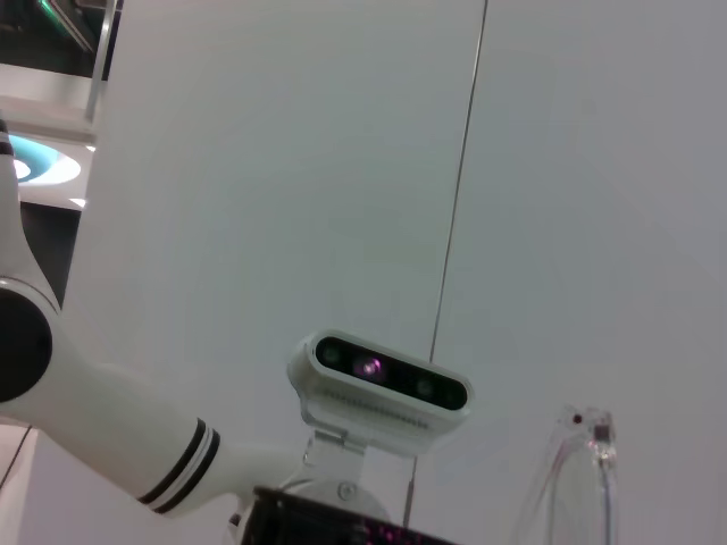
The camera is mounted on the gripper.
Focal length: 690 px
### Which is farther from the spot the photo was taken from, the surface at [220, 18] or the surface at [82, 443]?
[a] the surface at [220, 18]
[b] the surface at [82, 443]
[a]

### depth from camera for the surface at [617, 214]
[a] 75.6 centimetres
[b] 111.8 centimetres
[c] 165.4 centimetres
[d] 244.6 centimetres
[a]

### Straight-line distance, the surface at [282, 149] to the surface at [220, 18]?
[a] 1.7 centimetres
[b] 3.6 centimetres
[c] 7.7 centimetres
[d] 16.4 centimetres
[d]

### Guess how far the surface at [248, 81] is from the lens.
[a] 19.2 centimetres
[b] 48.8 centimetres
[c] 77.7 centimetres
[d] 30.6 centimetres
[c]

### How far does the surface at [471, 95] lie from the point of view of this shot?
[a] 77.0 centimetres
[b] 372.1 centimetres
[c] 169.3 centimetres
[a]

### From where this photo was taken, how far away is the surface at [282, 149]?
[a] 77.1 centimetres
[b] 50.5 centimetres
[a]

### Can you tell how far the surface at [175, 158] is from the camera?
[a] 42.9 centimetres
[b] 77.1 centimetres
[b]

